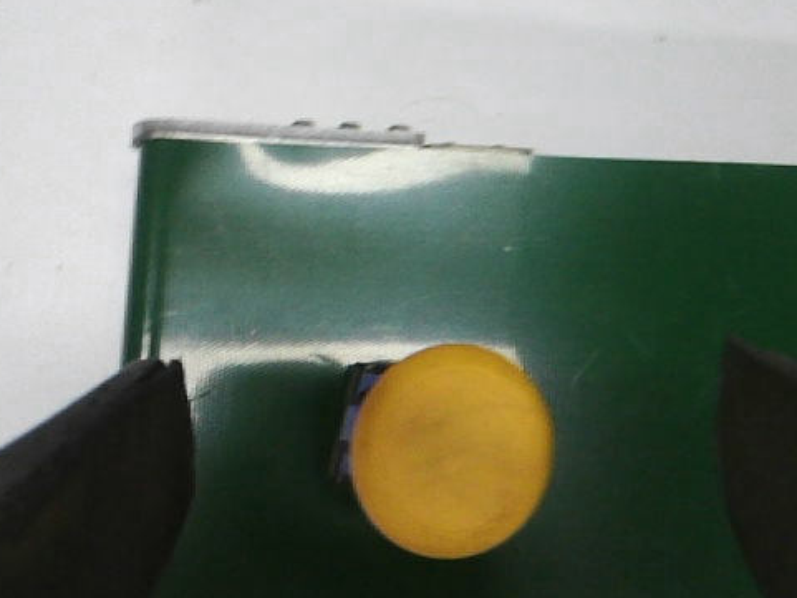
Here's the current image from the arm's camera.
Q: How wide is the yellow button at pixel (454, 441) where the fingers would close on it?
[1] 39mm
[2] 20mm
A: 1
